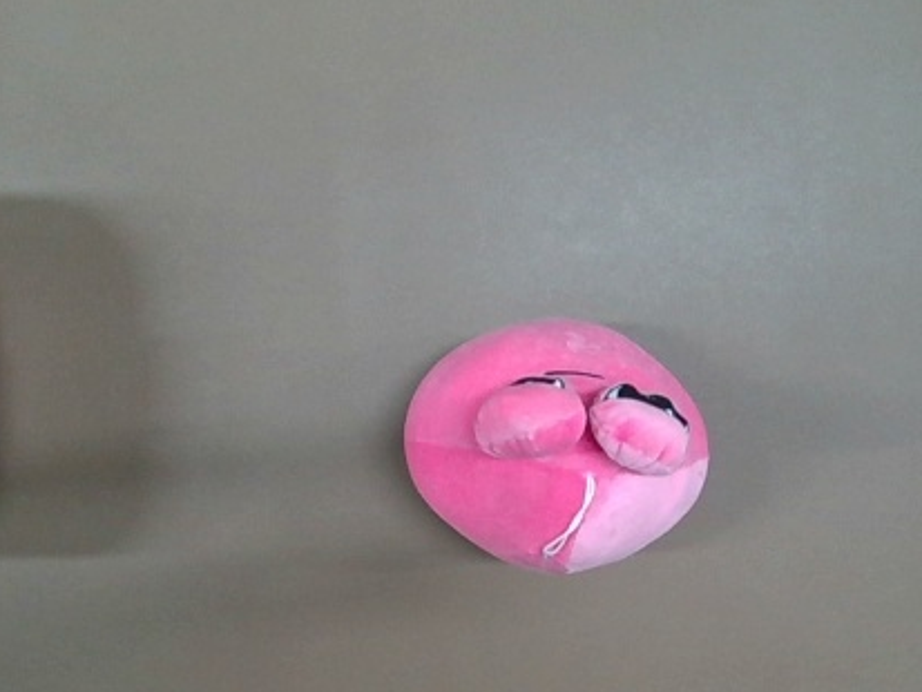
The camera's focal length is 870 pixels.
Confirm or deny: the toy at (554, 443) is wider than 0.2 m. Return a boolean. False
What depth does the camera see the toy at (554, 443) at? I need it in metres. Reply in plain English. The toy at (554, 443) sits about 0.425 m away.
